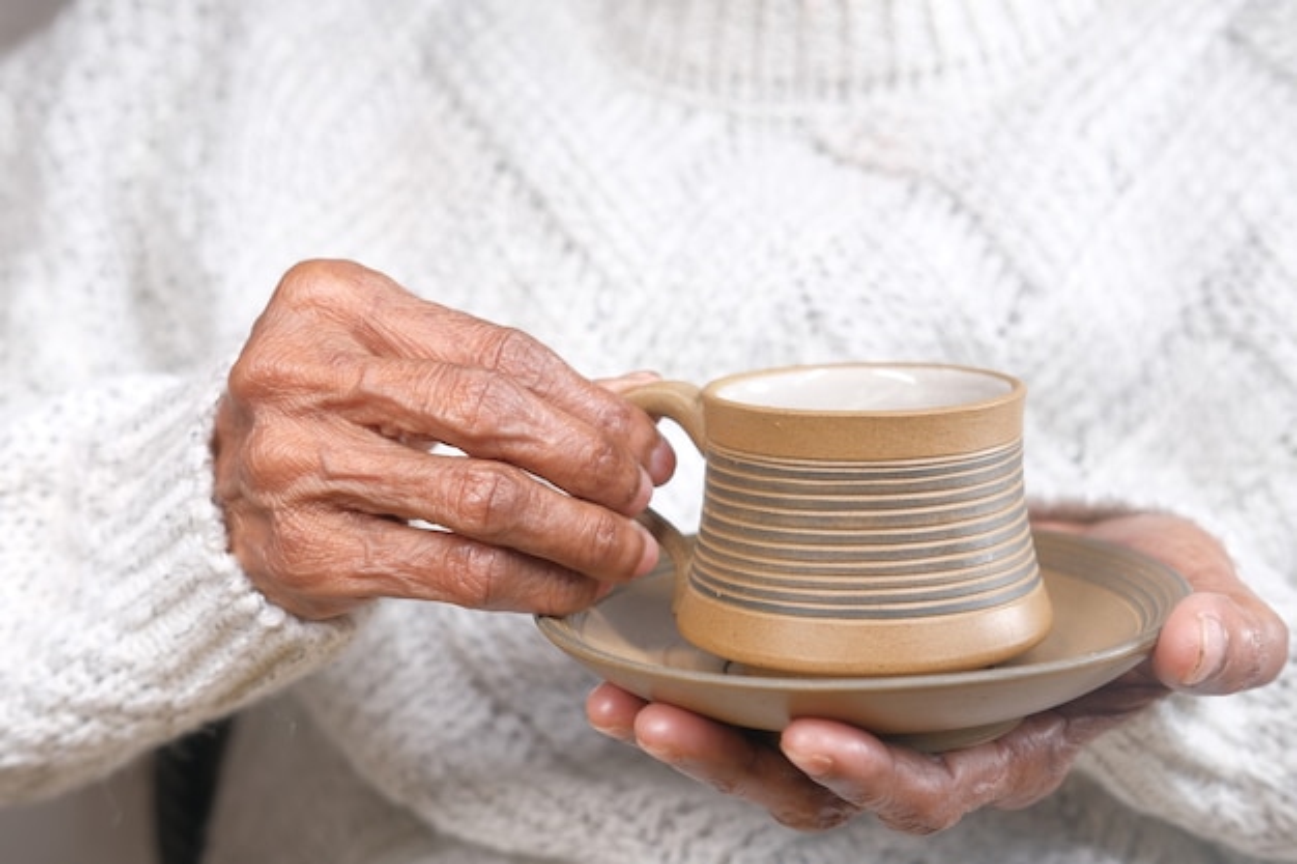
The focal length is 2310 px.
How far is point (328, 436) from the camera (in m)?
0.57
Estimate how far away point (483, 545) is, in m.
0.56
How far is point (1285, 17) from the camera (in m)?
0.74
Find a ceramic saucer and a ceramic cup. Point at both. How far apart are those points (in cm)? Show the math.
Ceramic saucer: pixel (891, 707), depth: about 52.0 cm
Ceramic cup: pixel (854, 521), depth: about 53.7 cm
Difference across the image: about 4.2 cm
Depth difference = 53.7 - 52.0 = 1.7 cm
Total distance = sqrt(difference across the image^2 + depth difference^2) = sqrt(4.2^2 + 1.7^2) = 4.5 cm
